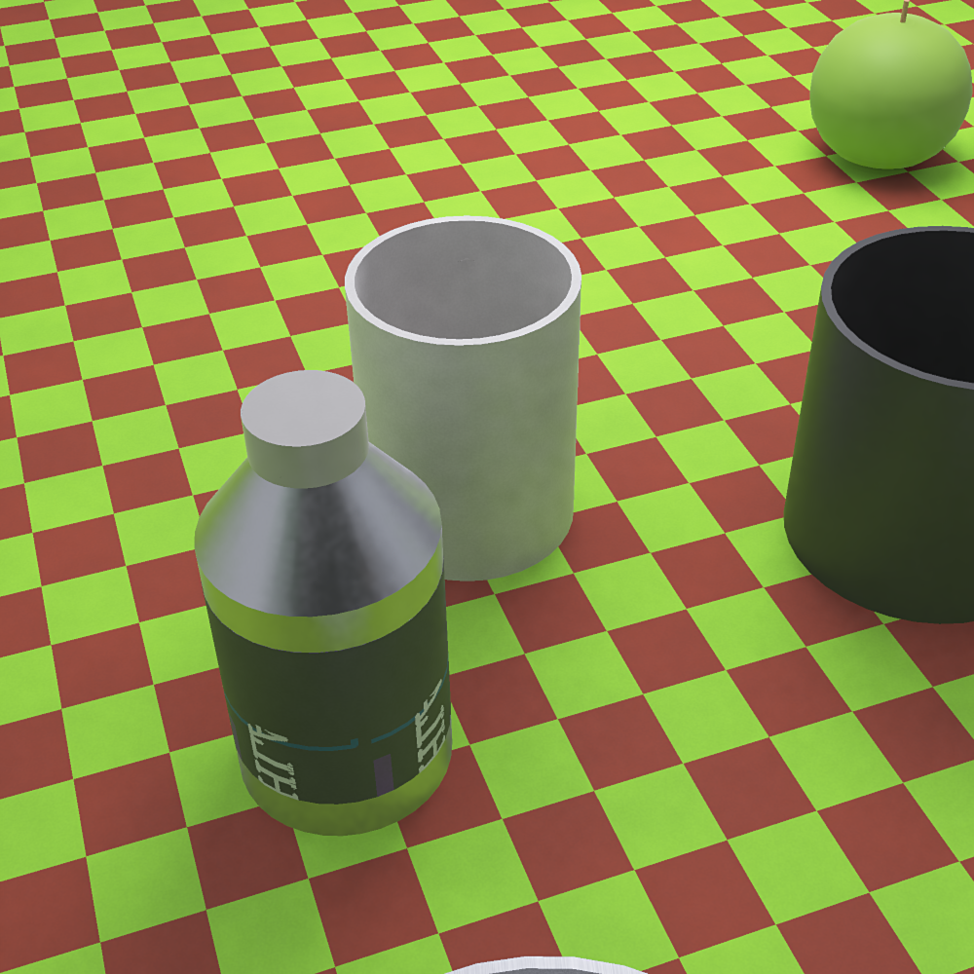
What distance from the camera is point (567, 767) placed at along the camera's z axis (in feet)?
1.371

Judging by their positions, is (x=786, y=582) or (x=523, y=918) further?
(x=786, y=582)

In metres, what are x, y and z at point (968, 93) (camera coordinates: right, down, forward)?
(0.223, -0.182, 0.654)

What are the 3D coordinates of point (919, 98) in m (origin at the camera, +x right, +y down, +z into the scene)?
(0.196, -0.176, 0.639)

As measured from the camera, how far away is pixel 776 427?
0.538 m

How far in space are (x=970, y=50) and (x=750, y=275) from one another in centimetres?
27.5

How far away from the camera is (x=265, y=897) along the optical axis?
386mm

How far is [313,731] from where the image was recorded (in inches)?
14.59

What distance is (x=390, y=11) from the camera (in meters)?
0.841

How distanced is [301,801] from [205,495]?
0.156 metres

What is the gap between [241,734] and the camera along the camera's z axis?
0.391 m

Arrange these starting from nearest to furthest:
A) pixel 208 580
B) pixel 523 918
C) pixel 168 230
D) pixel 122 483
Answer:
pixel 208 580, pixel 523 918, pixel 122 483, pixel 168 230

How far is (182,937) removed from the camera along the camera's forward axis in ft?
1.238

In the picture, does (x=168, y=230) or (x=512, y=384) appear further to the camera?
(x=168, y=230)

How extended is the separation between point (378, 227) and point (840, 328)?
288 millimetres

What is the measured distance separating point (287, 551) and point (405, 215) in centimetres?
35.0

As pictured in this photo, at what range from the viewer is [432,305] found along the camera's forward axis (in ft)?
1.596

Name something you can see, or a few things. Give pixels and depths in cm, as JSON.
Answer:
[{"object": "bottle", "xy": [327, 613], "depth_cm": 34.2}]
